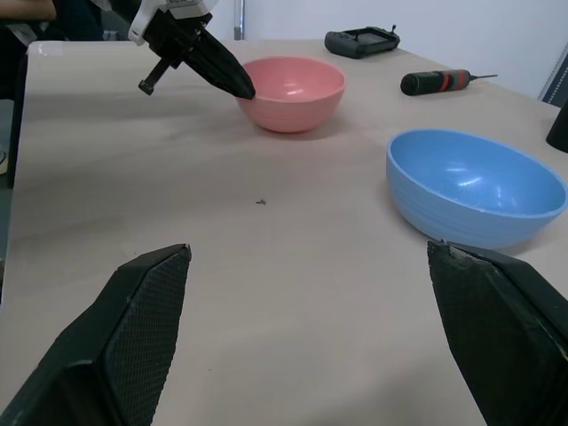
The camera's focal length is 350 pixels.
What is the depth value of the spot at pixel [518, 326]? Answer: 0.063 m, roughly.
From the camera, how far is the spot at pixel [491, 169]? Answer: 0.320 m, roughly.
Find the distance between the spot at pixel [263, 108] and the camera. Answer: About 0.369 m.
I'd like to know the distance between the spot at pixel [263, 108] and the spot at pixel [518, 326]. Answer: Best guess: 0.338 m.
